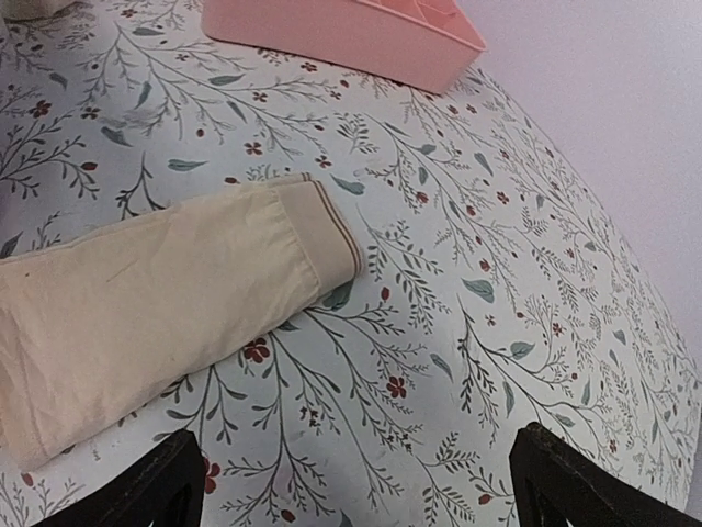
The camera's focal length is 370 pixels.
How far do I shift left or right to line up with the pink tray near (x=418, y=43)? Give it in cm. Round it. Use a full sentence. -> The arm's lateral step to align the jaws with the pink tray near (x=418, y=43) is 7 centimetres right.
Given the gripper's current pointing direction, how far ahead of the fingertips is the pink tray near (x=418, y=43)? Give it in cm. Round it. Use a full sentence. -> Projected onto the approach axis, the distance from the fingertips to the pink tray near (x=418, y=43) comes to 33 centimetres.
